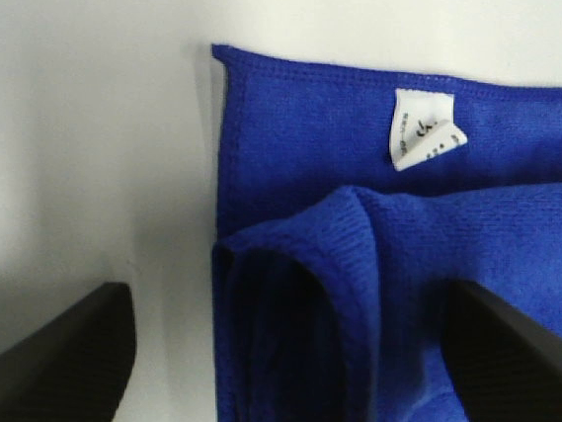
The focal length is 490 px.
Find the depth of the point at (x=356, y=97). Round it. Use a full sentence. In this image, the depth of the point at (x=356, y=97) is roughly 13 centimeters.
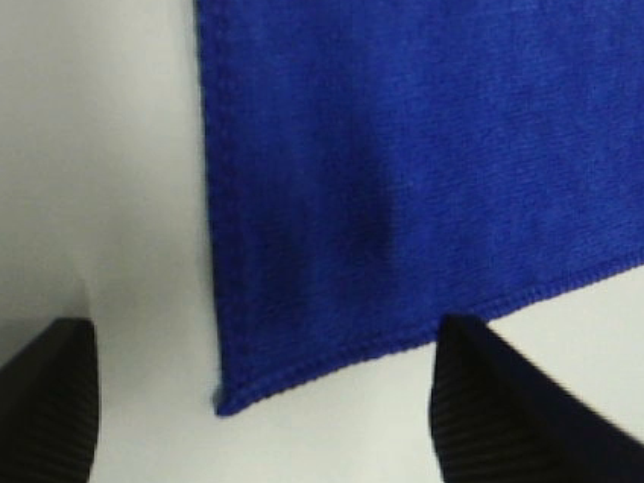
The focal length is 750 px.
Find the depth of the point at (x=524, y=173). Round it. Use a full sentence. In this image, the depth of the point at (x=524, y=173) is roughly 17 centimeters.
